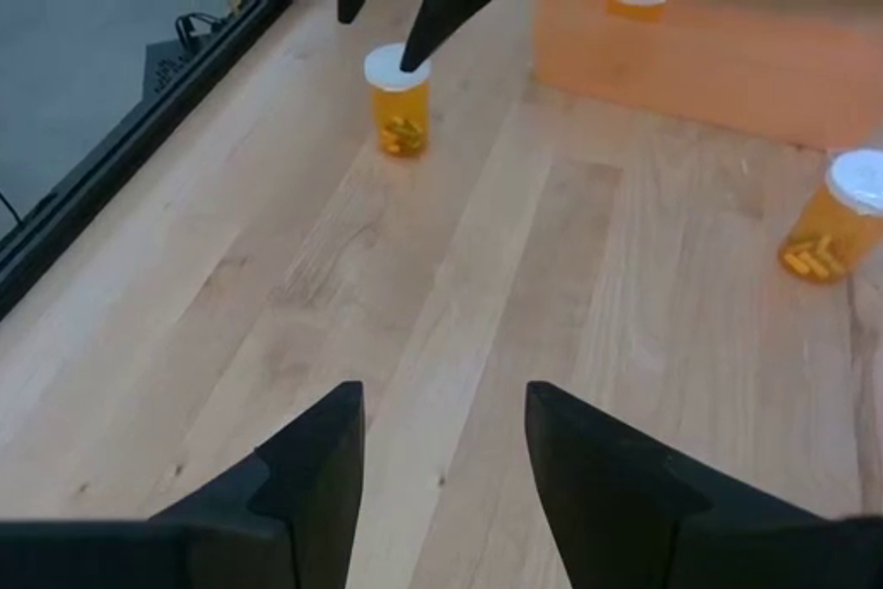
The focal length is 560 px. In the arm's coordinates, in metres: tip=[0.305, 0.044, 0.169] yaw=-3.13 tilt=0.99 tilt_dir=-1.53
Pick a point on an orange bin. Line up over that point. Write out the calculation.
Orange bin: pixel (793, 70)
Going straight down, the gripper lands at: (439, 584)
Error right in the image: about 0.240 m
Error up in the image: about 0.286 m
Image right, in the arm's axes = (cos(yaw), sin(yaw)) = (cos(-3.13), sin(-3.13)) = (-1.000, -0.012)
Image up, in the arm's axes = (-sin(yaw), cos(yaw)) = (0.012, -1.000)
Move = error right * image right + error up * image up = 0.240 * (-1.000, -0.012) + 0.286 * (0.012, -1.000) = (-0.237, -0.289) m
New position = tip + move = (0.305, 0.044) + (-0.237, -0.289) = (0.068, -0.245) m
Distance to move = sqrt((-0.237)^2 + (-0.289)^2) = 0.374 m
Already lined up (within 0.02 m)? 0.374 >= 0.02, so no
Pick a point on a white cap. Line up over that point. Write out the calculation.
White cap: pixel (880, 185)
Going straight down, the gripper lands at: (439, 584)
Error right in the image: about 0.233 m
Error up in the image: about 0.170 m
Image right, in the arm's axes = (cos(yaw), sin(yaw)) = (cos(-3.13), sin(-3.13)) = (-1.000, -0.012)
Image up, in the arm's axes = (-sin(yaw), cos(yaw)) = (0.012, -1.000)
Move = error right * image right + error up * image up = 0.233 * (-1.000, -0.012) + 0.170 * (0.012, -1.000) = (-0.231, -0.173) m
New position = tip + move = (0.305, 0.044) + (-0.231, -0.173) = (0.074, -0.129) m
Distance to move = sqrt((-0.231)^2 + (-0.173)^2) = 0.289 m
Already lined up (within 0.02 m)? 0.289 >= 0.02, so no
